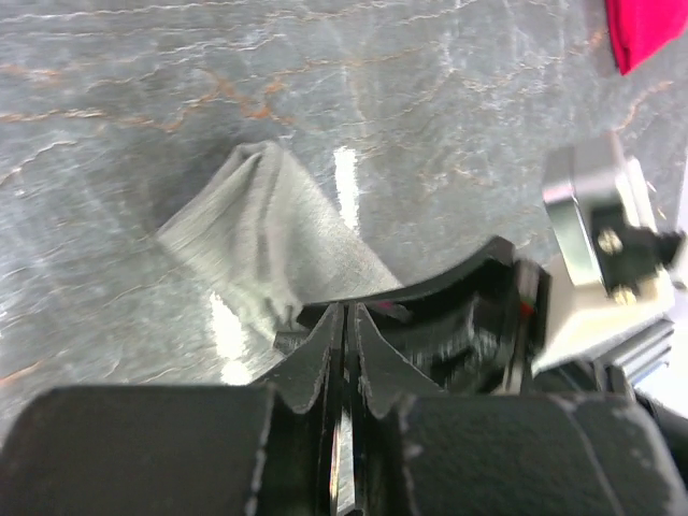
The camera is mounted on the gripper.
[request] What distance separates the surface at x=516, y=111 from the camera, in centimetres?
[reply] 35.6
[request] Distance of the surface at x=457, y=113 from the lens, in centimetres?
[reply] 31.8
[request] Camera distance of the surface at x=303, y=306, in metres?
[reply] 0.243
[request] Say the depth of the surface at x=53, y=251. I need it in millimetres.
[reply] 192
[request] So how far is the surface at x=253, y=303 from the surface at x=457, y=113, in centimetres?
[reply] 20.7
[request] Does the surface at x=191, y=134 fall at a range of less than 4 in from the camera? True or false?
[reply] False
